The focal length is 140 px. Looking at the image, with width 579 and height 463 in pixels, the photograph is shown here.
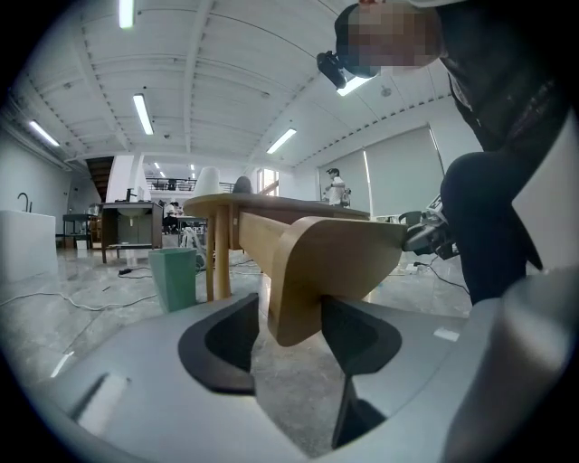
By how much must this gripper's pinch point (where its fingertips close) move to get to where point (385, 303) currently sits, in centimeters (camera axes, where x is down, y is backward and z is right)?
(31.3, -43.5, 47.4)

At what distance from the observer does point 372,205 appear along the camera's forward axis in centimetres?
316.0

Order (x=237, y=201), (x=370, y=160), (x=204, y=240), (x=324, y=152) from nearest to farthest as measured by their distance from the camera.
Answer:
(x=237, y=201)
(x=370, y=160)
(x=204, y=240)
(x=324, y=152)

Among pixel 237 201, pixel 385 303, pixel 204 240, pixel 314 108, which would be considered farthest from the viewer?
pixel 204 240

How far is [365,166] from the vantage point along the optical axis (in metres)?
3.226

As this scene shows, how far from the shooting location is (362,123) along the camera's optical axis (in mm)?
2643

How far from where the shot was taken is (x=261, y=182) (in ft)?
23.423

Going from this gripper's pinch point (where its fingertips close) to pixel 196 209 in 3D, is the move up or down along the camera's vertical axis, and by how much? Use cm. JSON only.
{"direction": "up", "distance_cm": 11.7}

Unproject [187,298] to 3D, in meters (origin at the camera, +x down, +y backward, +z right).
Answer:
(0.308, -0.487, -0.447)

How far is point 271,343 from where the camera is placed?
0.391m

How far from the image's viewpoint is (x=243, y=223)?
29.2 cm

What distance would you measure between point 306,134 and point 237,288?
12.881 ft

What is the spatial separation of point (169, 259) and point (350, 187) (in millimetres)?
4124

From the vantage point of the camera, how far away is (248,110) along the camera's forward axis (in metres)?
2.313

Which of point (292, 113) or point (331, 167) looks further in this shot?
point (331, 167)

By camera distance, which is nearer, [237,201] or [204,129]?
[237,201]

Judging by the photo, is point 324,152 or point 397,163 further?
point 324,152

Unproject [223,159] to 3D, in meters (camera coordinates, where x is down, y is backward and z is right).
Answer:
(-2.238, -3.823, -2.086)

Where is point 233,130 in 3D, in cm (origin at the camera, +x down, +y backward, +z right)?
(-254.2, -290.5, -140.0)

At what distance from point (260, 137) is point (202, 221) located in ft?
9.400

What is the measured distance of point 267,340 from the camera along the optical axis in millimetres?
403

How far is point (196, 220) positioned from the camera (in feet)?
10.880

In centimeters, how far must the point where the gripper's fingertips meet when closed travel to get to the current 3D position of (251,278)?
106.4

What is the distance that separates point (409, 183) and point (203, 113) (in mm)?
4812

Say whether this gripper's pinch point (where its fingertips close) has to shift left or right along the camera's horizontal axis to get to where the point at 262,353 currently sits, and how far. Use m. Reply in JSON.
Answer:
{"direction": "left", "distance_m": 0.090}

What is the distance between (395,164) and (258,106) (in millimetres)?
3358

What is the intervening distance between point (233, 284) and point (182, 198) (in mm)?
9010
